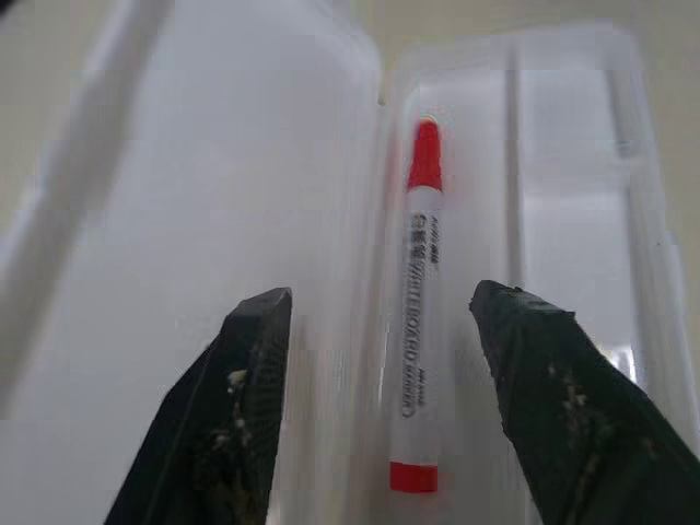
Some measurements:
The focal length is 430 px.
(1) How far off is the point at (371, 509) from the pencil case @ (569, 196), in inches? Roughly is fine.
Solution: They're about 5 inches apart.
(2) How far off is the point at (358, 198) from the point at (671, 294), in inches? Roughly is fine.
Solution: They're about 4 inches apart.
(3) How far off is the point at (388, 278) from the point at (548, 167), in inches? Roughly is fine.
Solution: They're about 3 inches apart.
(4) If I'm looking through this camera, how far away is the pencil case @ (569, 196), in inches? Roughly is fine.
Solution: 6 inches, roughly.
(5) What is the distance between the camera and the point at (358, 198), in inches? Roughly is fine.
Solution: 7 inches from the camera.
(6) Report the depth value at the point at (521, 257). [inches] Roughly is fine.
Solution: Approximately 6 inches.
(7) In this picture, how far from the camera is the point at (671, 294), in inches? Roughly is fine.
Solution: That's 5 inches.
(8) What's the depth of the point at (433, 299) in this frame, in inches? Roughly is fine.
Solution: Looks like 6 inches.
